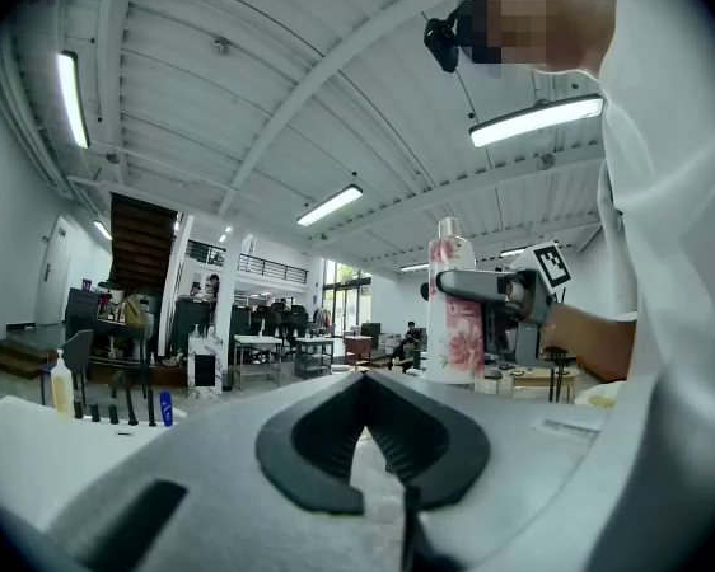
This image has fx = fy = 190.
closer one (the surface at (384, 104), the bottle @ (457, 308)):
bottle @ (457, 308)
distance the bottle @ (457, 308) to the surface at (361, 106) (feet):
6.2
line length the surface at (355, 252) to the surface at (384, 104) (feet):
11.9
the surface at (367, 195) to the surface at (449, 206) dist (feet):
4.2
